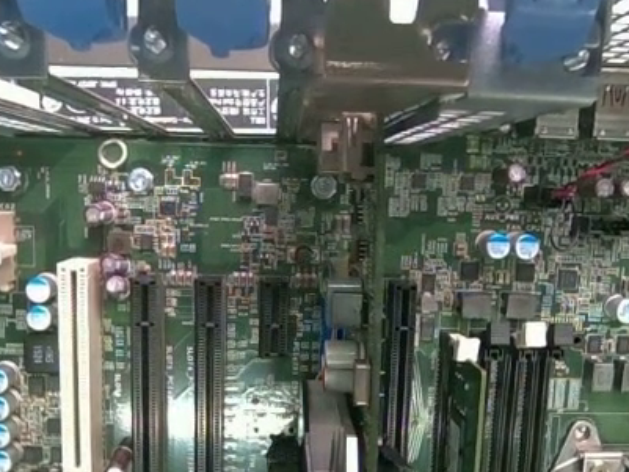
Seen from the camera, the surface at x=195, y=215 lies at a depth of 7.8 inches.
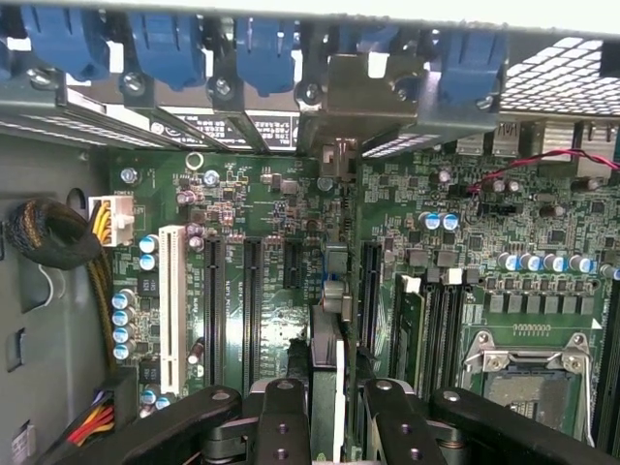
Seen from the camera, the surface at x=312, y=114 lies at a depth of 3.7 inches.
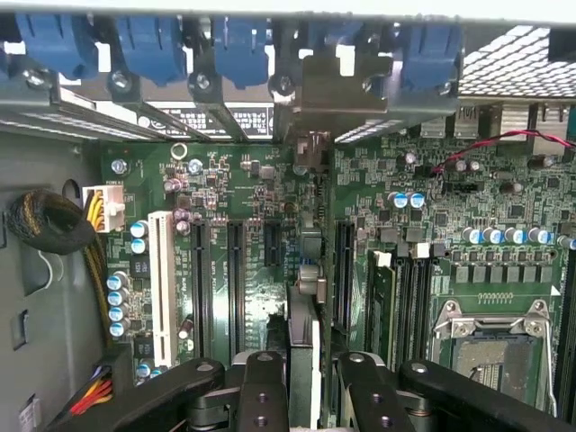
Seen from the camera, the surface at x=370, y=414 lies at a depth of 3.0 inches.
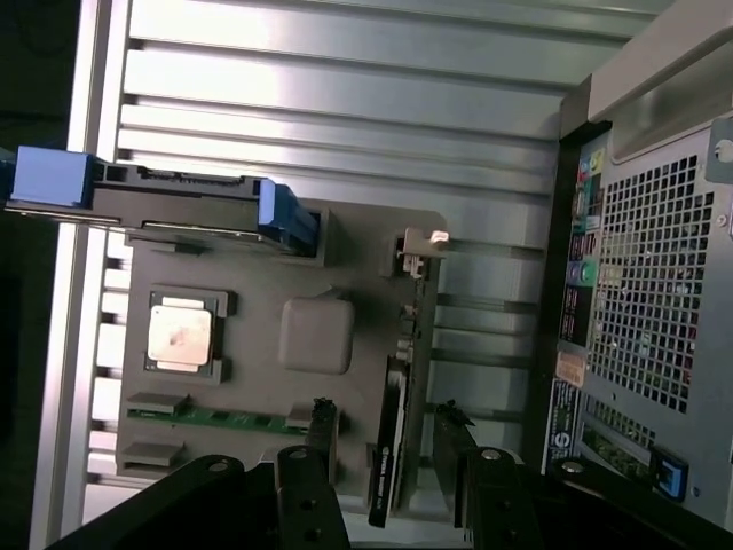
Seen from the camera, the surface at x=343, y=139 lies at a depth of 12.8 inches.
